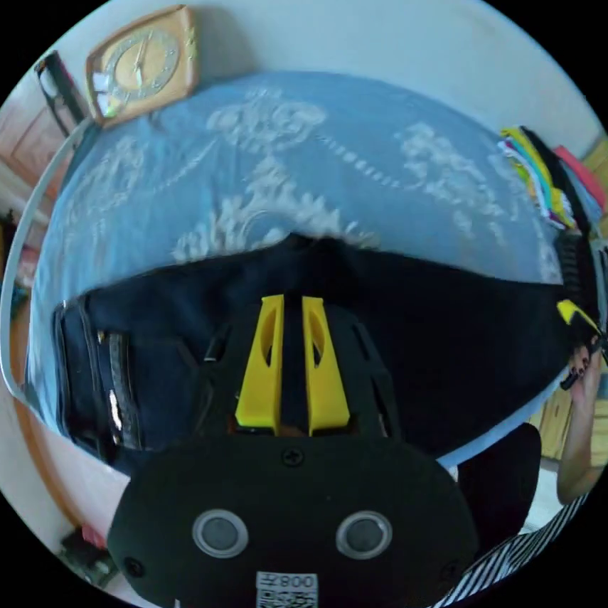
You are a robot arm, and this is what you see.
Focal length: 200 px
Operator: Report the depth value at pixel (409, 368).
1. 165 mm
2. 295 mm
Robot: 2
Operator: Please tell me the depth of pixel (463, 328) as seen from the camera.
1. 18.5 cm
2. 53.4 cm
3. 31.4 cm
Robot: 3
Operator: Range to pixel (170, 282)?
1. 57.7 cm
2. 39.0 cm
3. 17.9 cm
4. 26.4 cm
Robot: 4
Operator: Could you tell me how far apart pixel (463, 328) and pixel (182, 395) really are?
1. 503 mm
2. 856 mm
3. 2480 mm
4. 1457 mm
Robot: 1
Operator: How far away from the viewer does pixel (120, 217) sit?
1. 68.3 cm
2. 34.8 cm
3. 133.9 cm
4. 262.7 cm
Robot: 2
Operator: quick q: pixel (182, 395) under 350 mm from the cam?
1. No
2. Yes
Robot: 2
